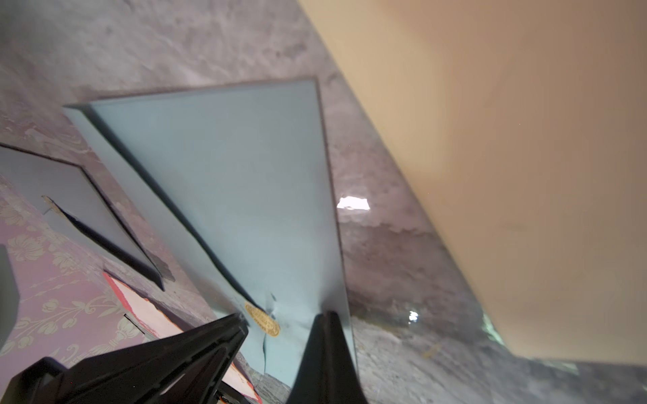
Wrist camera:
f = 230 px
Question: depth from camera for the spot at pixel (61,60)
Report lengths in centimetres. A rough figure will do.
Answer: 8 centimetres

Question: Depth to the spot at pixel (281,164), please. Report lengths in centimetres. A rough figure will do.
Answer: 6 centimetres

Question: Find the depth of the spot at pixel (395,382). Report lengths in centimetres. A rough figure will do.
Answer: 11 centimetres

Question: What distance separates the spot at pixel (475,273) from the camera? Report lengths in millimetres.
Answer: 53 millimetres

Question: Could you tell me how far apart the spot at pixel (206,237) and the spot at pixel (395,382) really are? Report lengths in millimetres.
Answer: 109 millimetres

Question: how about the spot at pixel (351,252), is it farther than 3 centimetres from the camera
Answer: yes

